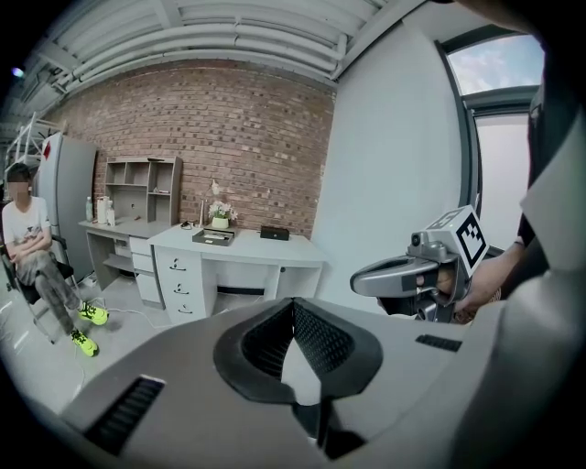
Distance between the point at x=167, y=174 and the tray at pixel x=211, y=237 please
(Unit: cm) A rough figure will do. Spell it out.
eighty-six centimetres
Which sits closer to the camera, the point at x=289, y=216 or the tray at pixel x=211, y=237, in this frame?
the tray at pixel x=211, y=237
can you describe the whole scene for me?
it's a fisheye view of a room with a brick wall, a plain pale wall and white pipes along the ceiling. desks with drawers stand against the bricks, with a potted plant and a few other things on top, and someone in a white t-shirt and bright yellow-green shoes sits on the left. grey gripper jaws fill the bottom of the view, and on the right a hand holds another grey device with a black and white marker on it.
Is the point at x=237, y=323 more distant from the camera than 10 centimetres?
no
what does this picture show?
a wide, curved view from a gripper in a room with desks along a brick wall, a seated person on the left and a hand holding a grey device on the right.
